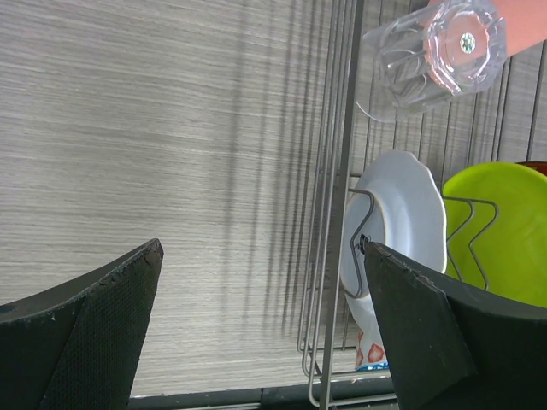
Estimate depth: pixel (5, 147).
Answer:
24.6 cm
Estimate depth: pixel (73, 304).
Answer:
8.0 cm
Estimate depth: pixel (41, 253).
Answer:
26.0 cm
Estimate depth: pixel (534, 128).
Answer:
39.1 cm
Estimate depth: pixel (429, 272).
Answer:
10.3 cm
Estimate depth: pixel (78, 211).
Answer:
26.4 cm
